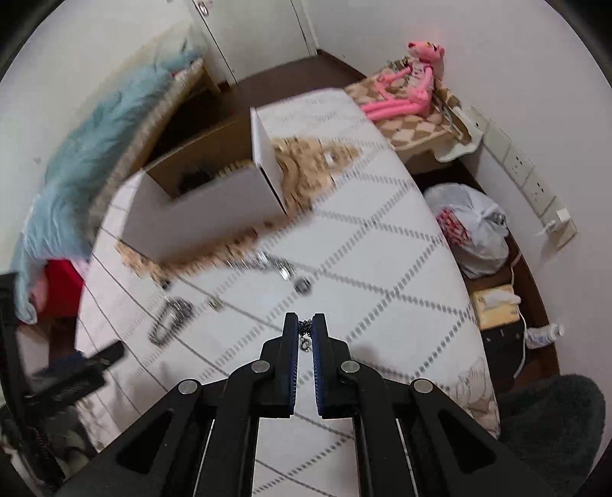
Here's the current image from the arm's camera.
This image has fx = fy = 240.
Query: Find any box and give the pixel.
Result: 209,203
